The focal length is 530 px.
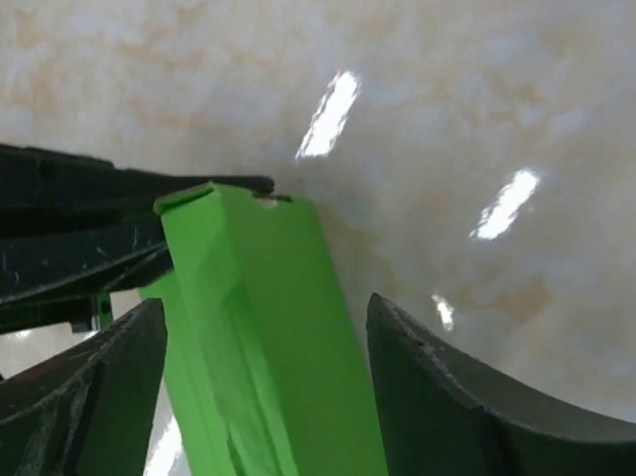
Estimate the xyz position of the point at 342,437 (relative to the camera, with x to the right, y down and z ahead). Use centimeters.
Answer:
(0.8, 7.1, 18.8)

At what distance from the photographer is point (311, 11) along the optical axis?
23.7 centimetres

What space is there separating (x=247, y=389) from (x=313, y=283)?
0.059m

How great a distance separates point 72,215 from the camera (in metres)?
0.177

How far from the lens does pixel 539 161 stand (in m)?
0.196

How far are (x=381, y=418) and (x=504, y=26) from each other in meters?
0.149

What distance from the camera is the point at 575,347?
194 millimetres

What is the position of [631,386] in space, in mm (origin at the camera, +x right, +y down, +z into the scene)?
(107, 51, 187)

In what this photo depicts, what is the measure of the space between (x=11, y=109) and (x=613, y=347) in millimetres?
384

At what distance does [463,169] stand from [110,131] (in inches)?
8.26

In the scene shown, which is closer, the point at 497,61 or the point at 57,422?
the point at 57,422

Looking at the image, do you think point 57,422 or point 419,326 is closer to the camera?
point 57,422

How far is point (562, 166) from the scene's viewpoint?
192mm

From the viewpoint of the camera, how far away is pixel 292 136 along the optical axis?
246 millimetres

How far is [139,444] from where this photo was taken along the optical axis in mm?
116

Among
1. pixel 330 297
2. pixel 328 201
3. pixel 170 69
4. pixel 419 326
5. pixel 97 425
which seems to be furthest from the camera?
pixel 170 69

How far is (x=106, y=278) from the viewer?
0.627ft

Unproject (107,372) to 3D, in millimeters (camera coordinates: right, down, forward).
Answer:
(-37, 24, 91)

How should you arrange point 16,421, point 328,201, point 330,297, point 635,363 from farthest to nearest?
point 328,201, point 330,297, point 635,363, point 16,421

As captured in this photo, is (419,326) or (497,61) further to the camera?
(497,61)

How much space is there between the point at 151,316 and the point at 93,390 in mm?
43

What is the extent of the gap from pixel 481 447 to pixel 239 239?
11.4cm

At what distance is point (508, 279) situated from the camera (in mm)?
204
